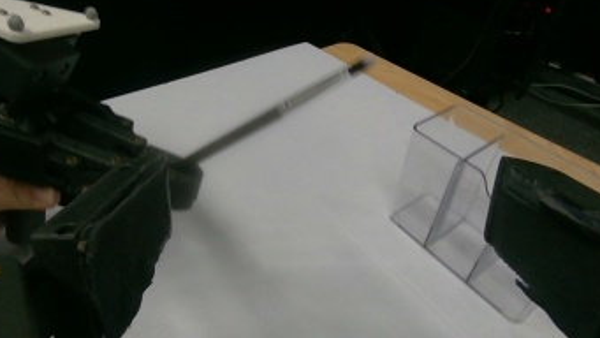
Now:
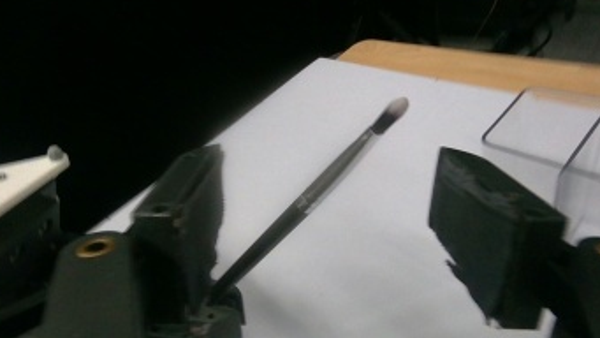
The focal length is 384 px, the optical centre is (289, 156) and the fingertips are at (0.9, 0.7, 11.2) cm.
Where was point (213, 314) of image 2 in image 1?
[180, 176]
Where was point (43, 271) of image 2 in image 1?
[46, 102]
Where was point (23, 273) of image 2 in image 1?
[32, 96]
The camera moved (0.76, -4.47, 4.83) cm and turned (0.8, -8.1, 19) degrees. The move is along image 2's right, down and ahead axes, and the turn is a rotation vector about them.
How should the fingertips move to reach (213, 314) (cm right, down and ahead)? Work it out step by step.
In image 1: (180, 176)
Lens distortion: small
Corrected for the turn = (180, 176) rotated by (-0.8, 8.1, -19) degrees = (249, 205)
Shift in y = 205 − 314 = -109 px
Pixels from centre = 205 − 156 = 49 px
Depth = (focal length × move down − pixels from centre × move ahead) / shift = (384 × (-4.47) − 49 × 4.83) / (-109) = (-1716.48 − 236.67) / (-109) = -1953.15 / (-109) = 17.9 cm
Right of the camera = (x − centre x) × depth / focal length = (213 − 289) × 17.9 / 384 = -3.5 cm
Down from the camera = (y − centre y) × depth / focal length = (314 − 156) × 17.9 / 384 = 7.4 cm
From the fingertips = (right, down, depth) − fingertips = (-3.5, 7.4, 17.9) − (0.9, 0.7, 11.2) = (-4.4, 6.7, 6.7) cm
Between the fingers? no
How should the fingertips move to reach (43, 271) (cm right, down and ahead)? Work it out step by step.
In image 1: (46, 102)
Lens distortion: small
Corrected for the turn = (46, 102) rotated by (-0.8, 8.1, -19) degrees = (112, 179)
Shift in y = 179 − 271 = -92 px
Pixels from centre = 179 − 156 = 23 px
Depth = (focal length × move down − pixels from centre × move ahead) / shift = (384 × (-4.47) − 23 × 4.83) / (-92) = (-1716.48 − 111.09) / (-92) = -1827.57 / (-92) = 19.9 cm
Right of the camera ≈ -12.9 cm
Down from the camera ≈ 6.1 cm
From the fingertips = (right, down, depth) − fingertips = (-12.9, 6.1, 19.9) − (0.9, 0.7, 11.2) = (-13.8, 5.4, 8.7) cm
Between the fingers? no
